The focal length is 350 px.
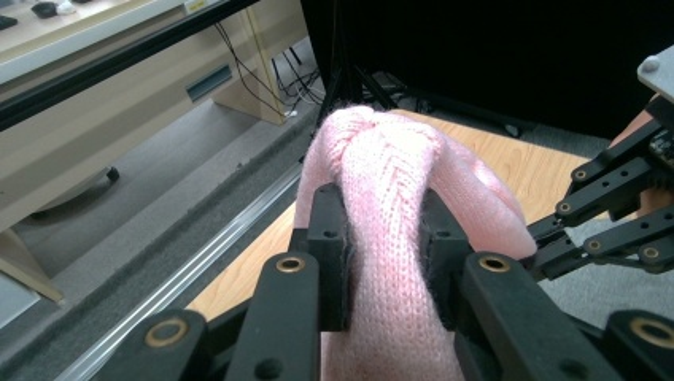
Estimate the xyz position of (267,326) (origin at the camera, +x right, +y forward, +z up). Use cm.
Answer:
(-1.1, 5.6, -2.2)

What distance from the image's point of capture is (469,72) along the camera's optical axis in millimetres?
1372

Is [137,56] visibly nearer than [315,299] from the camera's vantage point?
No

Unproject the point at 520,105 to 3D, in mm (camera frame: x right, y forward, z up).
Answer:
(709, 1330, 330)

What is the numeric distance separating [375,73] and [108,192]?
1378 millimetres

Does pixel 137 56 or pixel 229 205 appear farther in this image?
pixel 229 205

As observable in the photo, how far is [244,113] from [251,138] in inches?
10.02

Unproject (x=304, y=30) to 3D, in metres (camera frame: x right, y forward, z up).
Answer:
(-0.162, 1.677, 0.780)

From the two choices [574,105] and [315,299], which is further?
[574,105]

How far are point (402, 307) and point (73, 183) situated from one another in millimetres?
1354

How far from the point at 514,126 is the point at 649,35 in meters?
0.510

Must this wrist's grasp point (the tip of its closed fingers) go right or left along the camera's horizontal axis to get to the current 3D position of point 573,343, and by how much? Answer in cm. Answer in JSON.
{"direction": "right", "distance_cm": 2.6}

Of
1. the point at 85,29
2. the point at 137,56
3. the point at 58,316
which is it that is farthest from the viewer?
the point at 58,316

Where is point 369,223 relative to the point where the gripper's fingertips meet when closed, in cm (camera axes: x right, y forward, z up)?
(-0.1, -2.6, -0.1)

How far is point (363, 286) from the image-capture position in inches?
3.24

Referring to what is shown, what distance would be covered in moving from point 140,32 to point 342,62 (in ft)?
2.384

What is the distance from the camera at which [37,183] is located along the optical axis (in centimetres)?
103.7

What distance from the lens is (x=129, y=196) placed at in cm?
152.5

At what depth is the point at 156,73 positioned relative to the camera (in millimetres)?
1202

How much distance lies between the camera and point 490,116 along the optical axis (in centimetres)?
144.7

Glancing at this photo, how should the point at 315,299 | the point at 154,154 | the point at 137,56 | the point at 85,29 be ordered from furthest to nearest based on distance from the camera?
the point at 154,154
the point at 85,29
the point at 137,56
the point at 315,299

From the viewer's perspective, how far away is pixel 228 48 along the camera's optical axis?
4.543 ft

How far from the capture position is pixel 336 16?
4.135ft

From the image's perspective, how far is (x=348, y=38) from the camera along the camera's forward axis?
4.491 ft

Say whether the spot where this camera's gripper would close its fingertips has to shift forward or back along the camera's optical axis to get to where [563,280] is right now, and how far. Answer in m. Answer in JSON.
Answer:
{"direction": "forward", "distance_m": 0.267}

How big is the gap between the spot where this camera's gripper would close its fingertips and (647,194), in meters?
0.185

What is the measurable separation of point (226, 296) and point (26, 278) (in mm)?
1074
